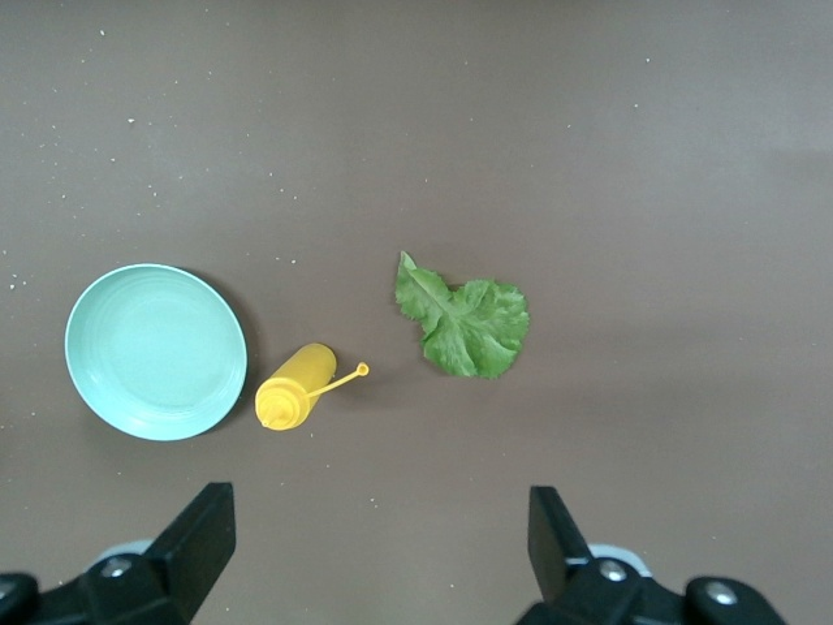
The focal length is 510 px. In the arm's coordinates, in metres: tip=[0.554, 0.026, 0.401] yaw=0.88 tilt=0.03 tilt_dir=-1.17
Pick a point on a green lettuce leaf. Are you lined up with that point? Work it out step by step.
Green lettuce leaf: pixel (475, 324)
Spot straight below the gripper: (411, 318)
Gap right in the picture ≈ 0.071 m
Gap up in the picture ≈ -0.007 m
Picture right, in the arm's axes = (cos(yaw), sin(yaw)) = (cos(0.88), sin(0.88)) = (0.637, 0.771)
Picture up, in the arm's axes = (-sin(yaw), cos(yaw)) = (-0.771, 0.637)
Move = gap right * picture right + gap up * picture up = 0.071 * (0.637, 0.771) + (-0.007) * (-0.771, 0.637) = (0.051, 0.050) m
New position = tip + move = (0.554, 0.026) + (0.051, 0.050) = (0.605, 0.076) m
Length of the move = sqrt(0.051^2 + 0.050^2) = 0.071 m
Lined up (within 0.02 m)? 0.071 >= 0.02, so no
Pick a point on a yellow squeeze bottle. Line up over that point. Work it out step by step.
Yellow squeeze bottle: pixel (288, 396)
Spot straight below the gripper: (411, 318)
Gap right in the picture ≈ -0.101 m
Gap up in the picture ≈ -0.043 m
Picture right, in the arm's axes = (cos(yaw), sin(yaw)) = (cos(0.88), sin(0.88)) = (0.637, 0.771)
Picture up, in the arm's axes = (-sin(yaw), cos(yaw)) = (-0.771, 0.637)
Move = gap right * picture right + gap up * picture up = -0.101 * (0.637, 0.771) + (-0.043) * (-0.771, 0.637) = (-0.031, -0.105) m
New position = tip + move = (0.554, 0.026) + (-0.031, -0.105) = (0.523, -0.079) m
Length of the move = sqrt((-0.031)^2 + (-0.105)^2) = 0.109 m
Lined up to begin with (within 0.02 m)? 0.109 >= 0.02, so no
